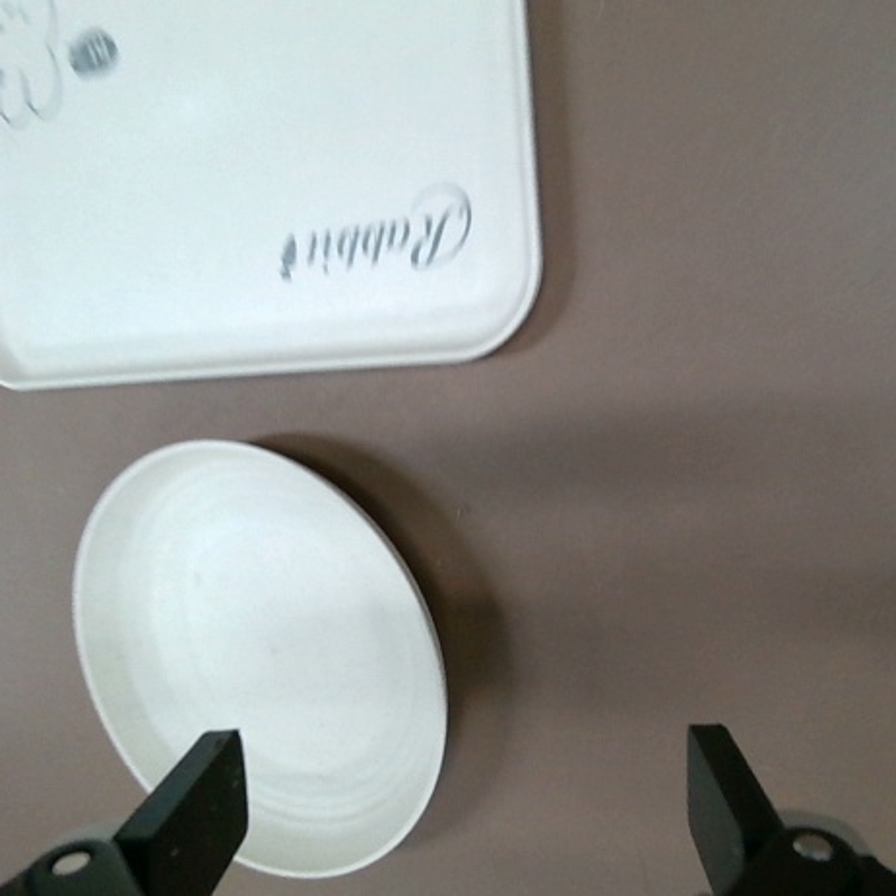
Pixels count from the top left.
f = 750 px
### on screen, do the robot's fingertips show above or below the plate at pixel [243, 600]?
The robot's fingertips appear below the plate at pixel [243, 600] in the image.

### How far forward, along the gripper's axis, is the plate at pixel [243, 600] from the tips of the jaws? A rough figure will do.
0.18 meters along the approach axis.

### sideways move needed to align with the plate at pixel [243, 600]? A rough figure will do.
0.11 meters to the left, approximately.

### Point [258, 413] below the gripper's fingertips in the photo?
No.

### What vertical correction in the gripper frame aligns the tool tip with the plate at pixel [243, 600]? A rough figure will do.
The gripper should go 0.02 meters down.

